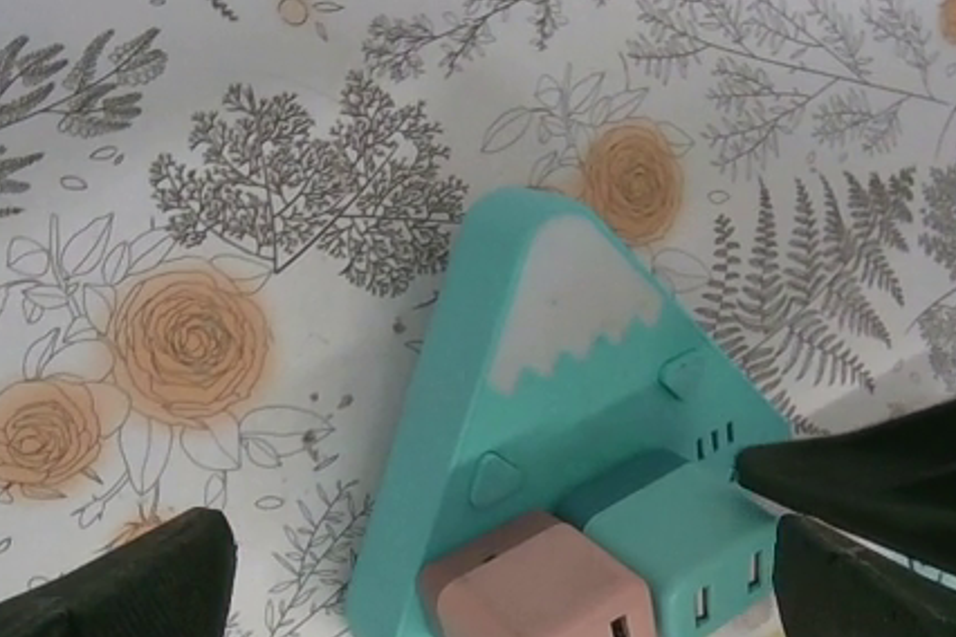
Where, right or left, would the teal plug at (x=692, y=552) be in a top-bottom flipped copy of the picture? right
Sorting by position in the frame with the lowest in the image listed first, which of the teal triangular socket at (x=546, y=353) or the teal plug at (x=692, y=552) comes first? the teal plug
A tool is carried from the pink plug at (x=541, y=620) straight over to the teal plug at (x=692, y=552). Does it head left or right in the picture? right
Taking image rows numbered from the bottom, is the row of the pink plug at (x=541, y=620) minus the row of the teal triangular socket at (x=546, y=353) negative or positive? negative
